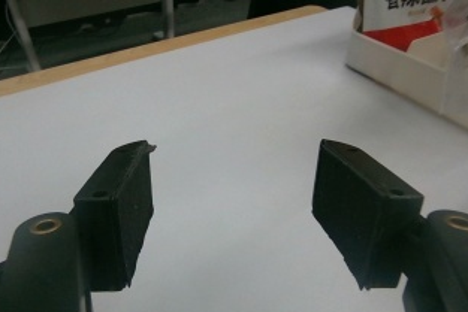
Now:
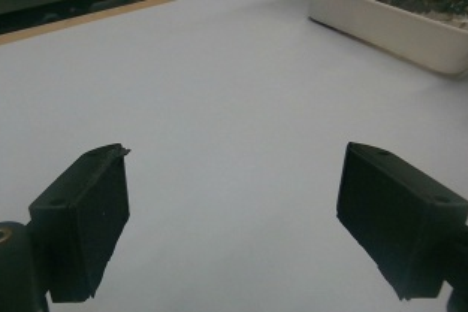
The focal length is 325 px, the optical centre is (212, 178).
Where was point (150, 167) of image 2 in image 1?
[184, 230]
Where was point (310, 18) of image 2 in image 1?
[347, 65]
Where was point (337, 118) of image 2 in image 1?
hidden
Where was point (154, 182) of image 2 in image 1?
[188, 247]
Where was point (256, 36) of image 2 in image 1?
[291, 83]
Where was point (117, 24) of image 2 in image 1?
[156, 63]
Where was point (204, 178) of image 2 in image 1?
[236, 245]
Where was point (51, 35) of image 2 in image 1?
[94, 73]
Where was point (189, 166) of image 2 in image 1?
[222, 231]
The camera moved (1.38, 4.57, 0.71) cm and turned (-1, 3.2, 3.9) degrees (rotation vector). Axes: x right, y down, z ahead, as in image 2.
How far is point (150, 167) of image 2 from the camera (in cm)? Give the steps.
In image 1: (184, 230)
Lens distortion: small
Without the rotation = (184, 230) rotated by (1, -3.2, -3.9) degrees = (169, 227)
Disparity in y = 227 - 167 = 60 px
Pixels from centre = 227 - 178 = 49 px
Depth = (focal length * move down - pixels from centre * move ahead) / disparity = (325 * 4.57 - 49 * 0.71) / 60 = (1485.25 - 34.79) / 60 = 1450.46 / 60 = 24.2 cm
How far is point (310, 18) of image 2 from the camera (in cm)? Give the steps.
In image 1: (347, 65)
Lens distortion: small
Without the rotation = (347, 65) rotated by (1, -3.2, -3.9) degrees = (319, 53)
Disparity in y = 53 - 18 = 35 px
Pixels from centre = 53 - 178 = -125 px
Depth = (focal length * move down - pixels from centre * move ahead) / disparity = (325 * 4.57 - (-125) * 0.71) / 35 = (1485.25 - (-88.75)) / 35 = 1574 / 35 = 45.0 cm
